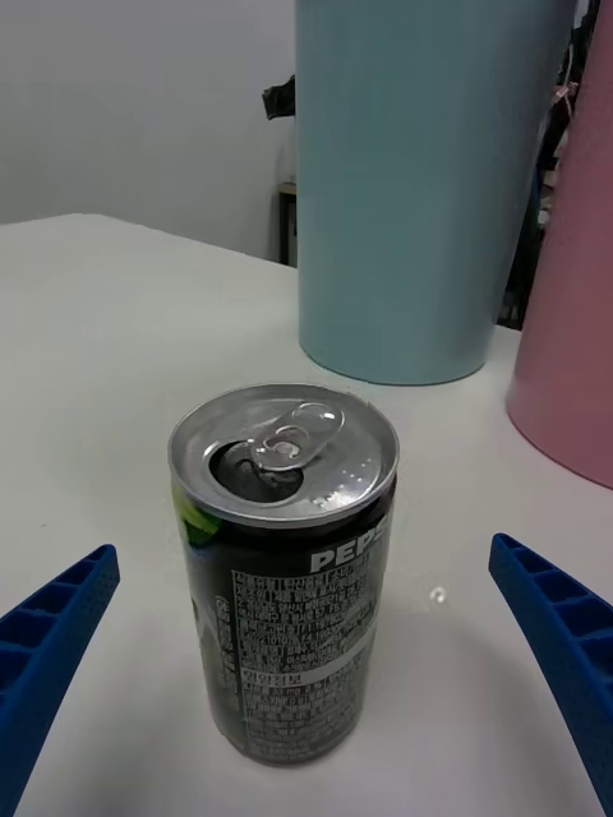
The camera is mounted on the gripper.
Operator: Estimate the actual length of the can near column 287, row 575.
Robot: The true length of the can near column 287, row 575, not its pixel size, is 11.3 centimeters.
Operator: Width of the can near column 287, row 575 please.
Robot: The width of the can near column 287, row 575 is 4.7 centimeters.
